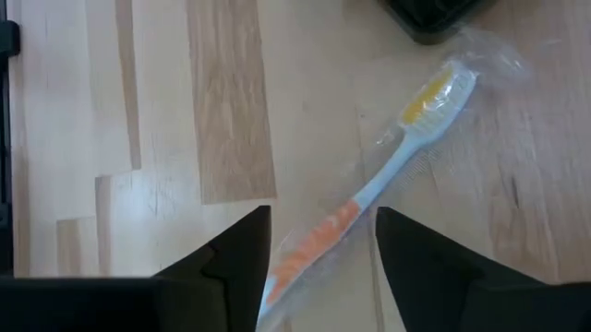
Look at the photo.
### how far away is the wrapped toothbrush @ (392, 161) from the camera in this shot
12.4 cm

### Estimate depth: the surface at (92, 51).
20.5 cm

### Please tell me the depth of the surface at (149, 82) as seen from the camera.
18.2 cm

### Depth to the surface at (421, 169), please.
12.0 cm

